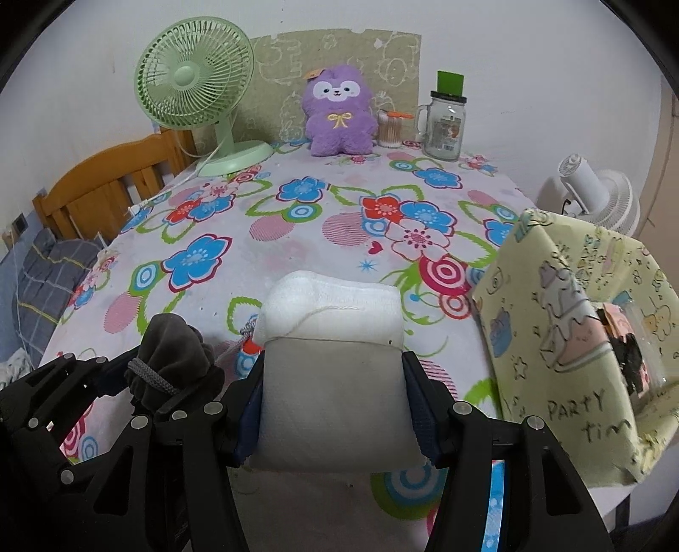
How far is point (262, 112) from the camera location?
0.489m

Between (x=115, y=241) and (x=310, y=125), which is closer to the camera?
(x=115, y=241)

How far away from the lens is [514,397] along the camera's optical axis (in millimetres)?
120

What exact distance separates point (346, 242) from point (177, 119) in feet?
1.213

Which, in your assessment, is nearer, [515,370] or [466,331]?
[515,370]

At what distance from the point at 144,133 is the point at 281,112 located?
40.3 centimetres

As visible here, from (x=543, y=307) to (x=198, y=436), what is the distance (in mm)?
154

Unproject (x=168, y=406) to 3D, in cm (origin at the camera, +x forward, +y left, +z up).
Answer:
(9.0, 7.5, -5.1)

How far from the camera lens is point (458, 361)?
0.167 meters

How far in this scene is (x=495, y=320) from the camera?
155mm

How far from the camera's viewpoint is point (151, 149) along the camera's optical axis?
0.479 metres

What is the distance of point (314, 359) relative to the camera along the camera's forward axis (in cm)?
9.7

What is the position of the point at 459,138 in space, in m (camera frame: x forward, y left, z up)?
(0.401, -0.234, 0.293)

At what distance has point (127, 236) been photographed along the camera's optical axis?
0.306 meters

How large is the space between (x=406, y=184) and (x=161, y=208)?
402mm

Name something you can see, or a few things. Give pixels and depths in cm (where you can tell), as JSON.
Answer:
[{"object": "yellow gift bag", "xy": [565, 340]}, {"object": "white pouch", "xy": [333, 340], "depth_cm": 10.4}, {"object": "patterned sheet", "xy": [335, 55]}, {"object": "white fan", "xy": [594, 195]}]

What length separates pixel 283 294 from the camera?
0.111m

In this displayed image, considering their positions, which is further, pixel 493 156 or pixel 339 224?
pixel 493 156
